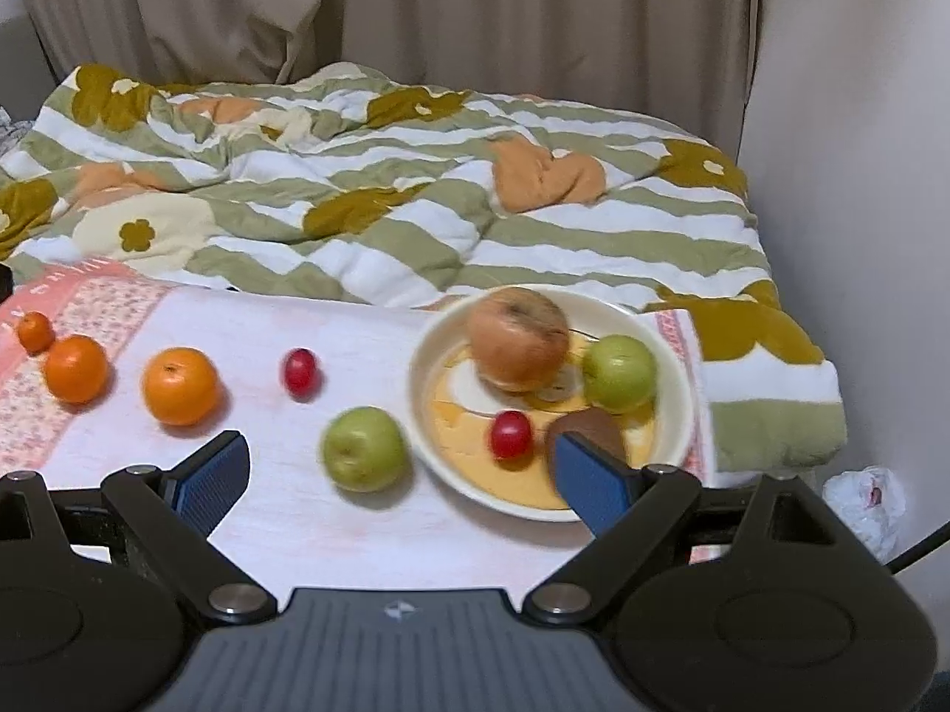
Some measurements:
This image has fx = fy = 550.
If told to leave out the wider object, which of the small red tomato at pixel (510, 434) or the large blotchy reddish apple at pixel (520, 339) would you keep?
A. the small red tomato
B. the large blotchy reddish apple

A.

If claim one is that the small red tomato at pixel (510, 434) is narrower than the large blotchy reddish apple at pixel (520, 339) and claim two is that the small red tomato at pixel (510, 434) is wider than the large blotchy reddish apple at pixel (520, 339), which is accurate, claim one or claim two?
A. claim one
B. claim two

A.

